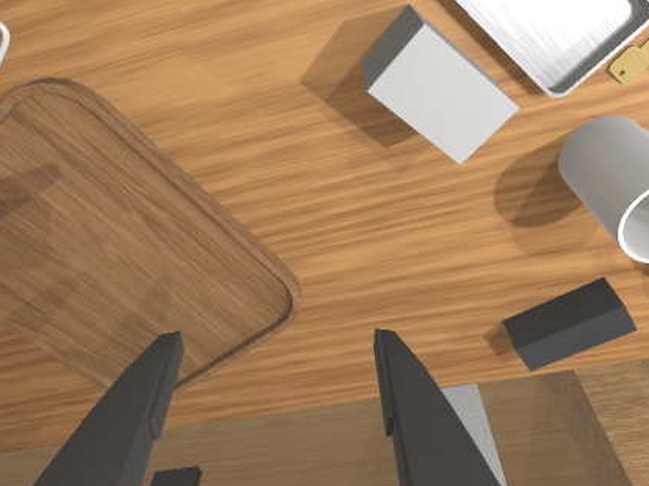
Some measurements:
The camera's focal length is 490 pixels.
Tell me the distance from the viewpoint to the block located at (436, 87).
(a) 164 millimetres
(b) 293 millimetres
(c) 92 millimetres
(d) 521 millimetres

b

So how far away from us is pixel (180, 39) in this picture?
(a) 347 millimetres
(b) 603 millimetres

a

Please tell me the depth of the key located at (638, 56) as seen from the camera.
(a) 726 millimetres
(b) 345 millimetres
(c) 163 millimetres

b

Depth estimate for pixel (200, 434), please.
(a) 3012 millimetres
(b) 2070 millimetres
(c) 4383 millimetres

b

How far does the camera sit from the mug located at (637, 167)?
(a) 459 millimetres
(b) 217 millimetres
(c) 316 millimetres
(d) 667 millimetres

c

